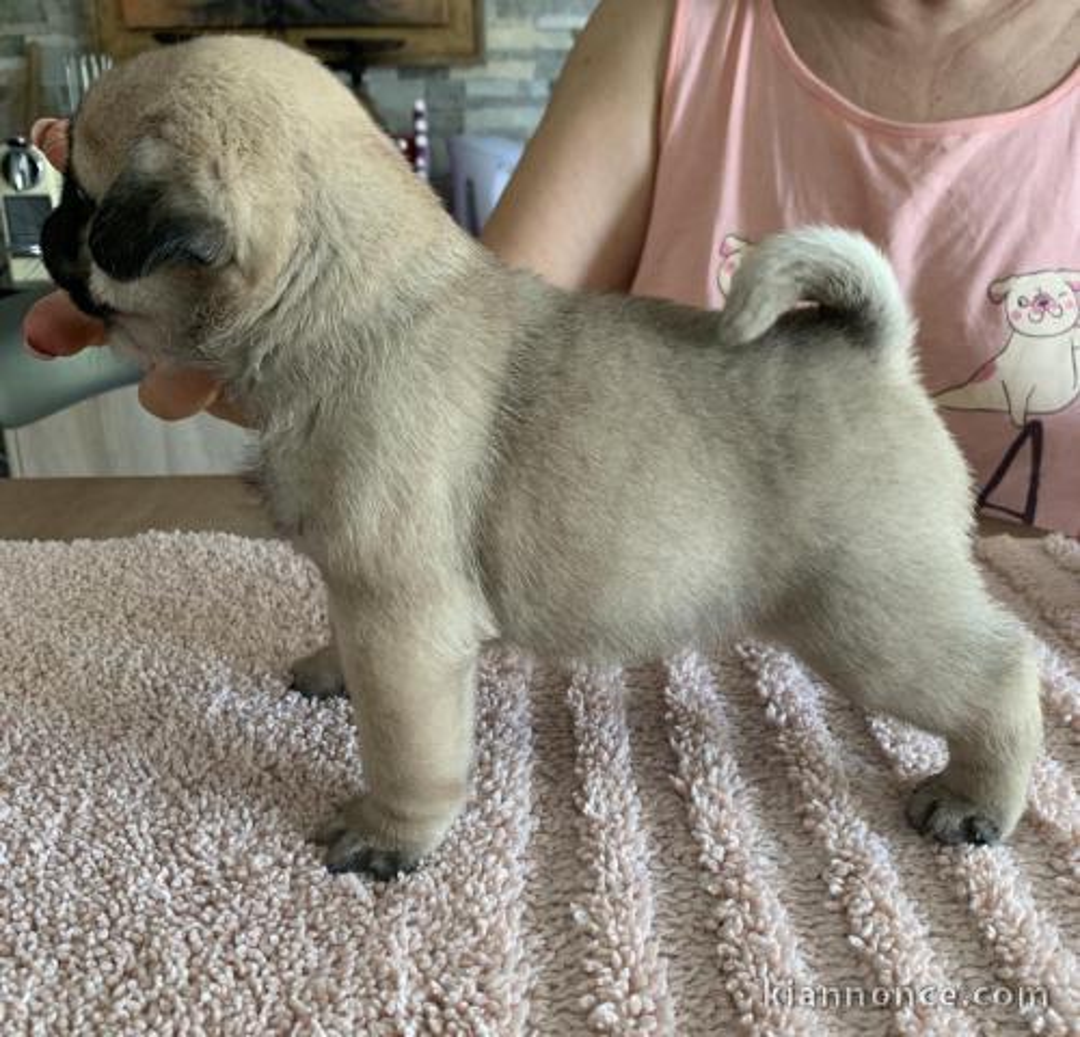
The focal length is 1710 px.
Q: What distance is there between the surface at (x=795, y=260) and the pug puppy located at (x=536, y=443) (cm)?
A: Approximately 7.3 centimeters.
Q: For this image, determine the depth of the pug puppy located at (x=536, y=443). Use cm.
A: Approximately 40.2 centimeters.
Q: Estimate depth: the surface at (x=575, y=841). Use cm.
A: Approximately 41.2 centimeters.
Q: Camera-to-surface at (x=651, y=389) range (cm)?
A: Approximately 40.4 centimeters.
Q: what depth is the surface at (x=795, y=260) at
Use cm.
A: Approximately 39.2 centimeters.
